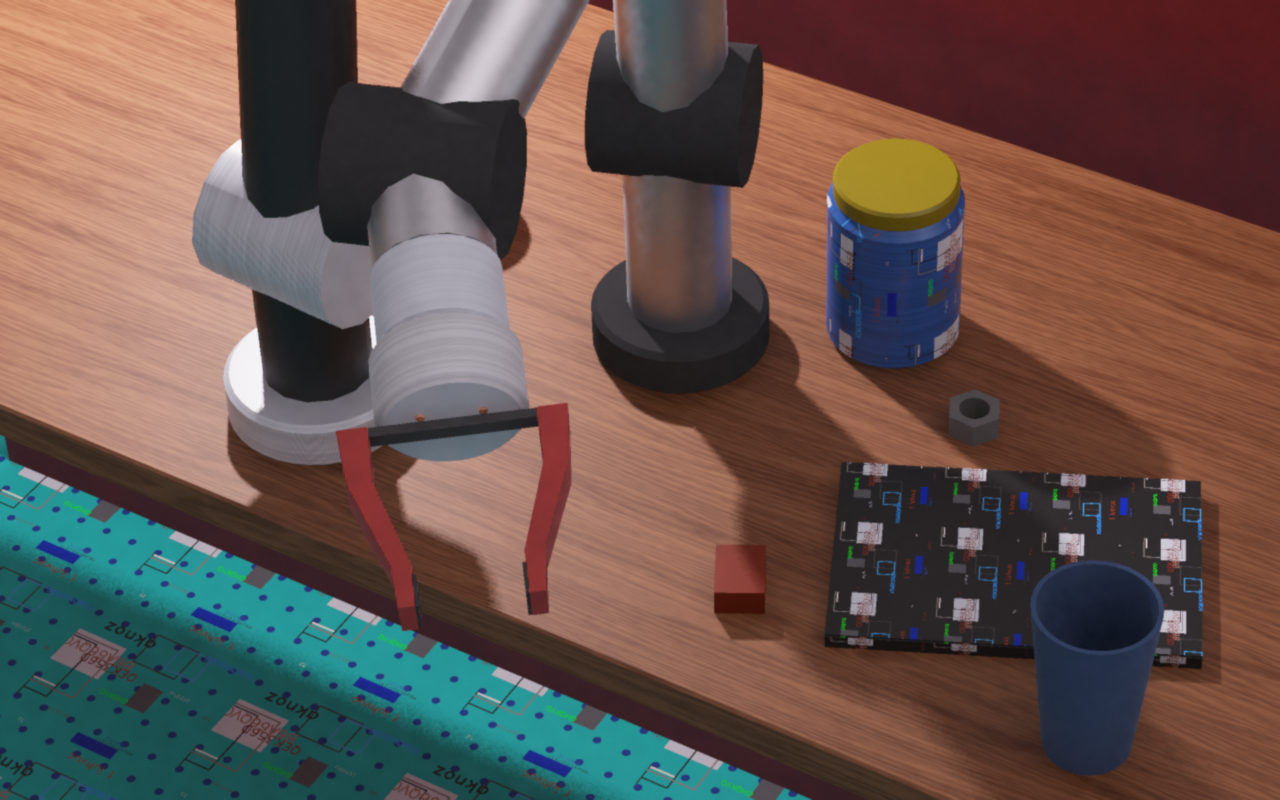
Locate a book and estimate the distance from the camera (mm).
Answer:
(993, 550), 2247 mm

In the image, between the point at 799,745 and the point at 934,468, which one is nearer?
the point at 799,745

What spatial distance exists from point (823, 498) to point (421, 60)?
1.456 feet

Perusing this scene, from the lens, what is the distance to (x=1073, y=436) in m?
2.338

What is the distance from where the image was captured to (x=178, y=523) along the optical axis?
11.794ft

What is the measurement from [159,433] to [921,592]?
1.699 feet

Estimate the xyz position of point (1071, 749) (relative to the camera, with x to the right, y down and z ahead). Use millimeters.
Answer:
(252, 204, 2104)

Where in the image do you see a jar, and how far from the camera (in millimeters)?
[894,253], 2319 millimeters

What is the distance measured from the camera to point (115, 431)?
93.20 inches

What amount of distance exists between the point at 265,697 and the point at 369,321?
3.804 feet

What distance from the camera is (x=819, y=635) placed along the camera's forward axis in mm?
2210

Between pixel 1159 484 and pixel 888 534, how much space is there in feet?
0.585

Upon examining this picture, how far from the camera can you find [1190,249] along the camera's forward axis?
2477 millimetres

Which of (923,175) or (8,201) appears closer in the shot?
(923,175)

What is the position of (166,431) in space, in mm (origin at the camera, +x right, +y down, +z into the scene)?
(-310, 21, 2366)

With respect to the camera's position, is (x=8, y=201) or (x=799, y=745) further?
(x=8, y=201)

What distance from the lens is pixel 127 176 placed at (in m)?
2.570

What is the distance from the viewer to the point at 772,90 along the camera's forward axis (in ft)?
8.611

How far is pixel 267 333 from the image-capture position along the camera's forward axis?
2.308 metres
